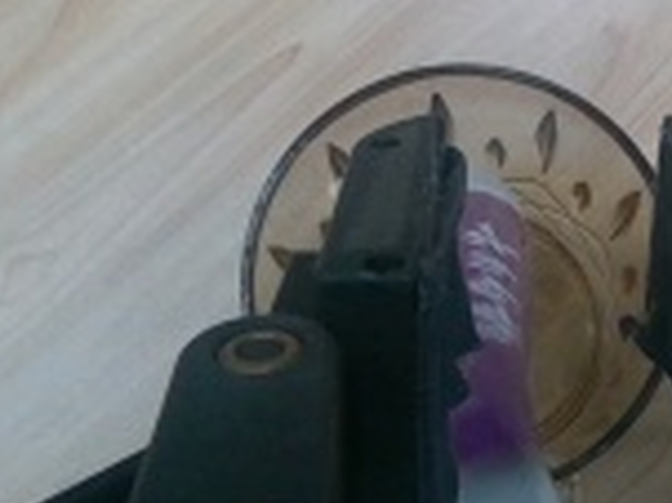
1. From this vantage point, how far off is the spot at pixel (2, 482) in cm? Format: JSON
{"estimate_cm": 28.3}
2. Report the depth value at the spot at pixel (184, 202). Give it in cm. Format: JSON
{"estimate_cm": 28.7}
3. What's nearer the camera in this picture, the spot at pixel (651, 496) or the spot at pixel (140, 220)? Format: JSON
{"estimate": "spot at pixel (651, 496)"}
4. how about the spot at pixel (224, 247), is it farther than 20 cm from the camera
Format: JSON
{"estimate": true}
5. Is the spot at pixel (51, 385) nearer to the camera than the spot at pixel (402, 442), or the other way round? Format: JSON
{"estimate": "spot at pixel (402, 442)"}
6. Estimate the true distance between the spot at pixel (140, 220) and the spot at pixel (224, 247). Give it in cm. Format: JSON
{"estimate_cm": 2.6}
